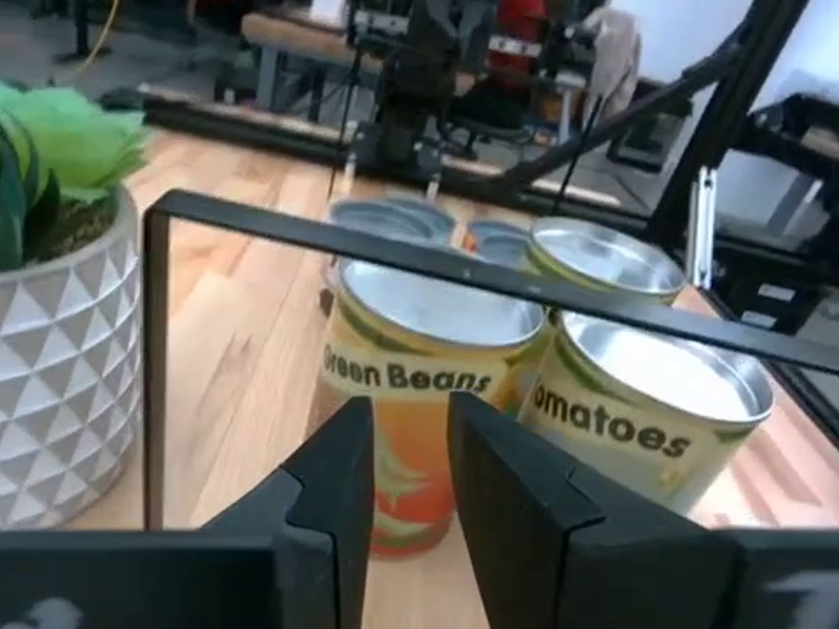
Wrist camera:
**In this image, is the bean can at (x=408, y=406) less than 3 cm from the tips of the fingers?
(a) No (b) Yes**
a

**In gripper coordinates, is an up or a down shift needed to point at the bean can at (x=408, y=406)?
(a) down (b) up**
a

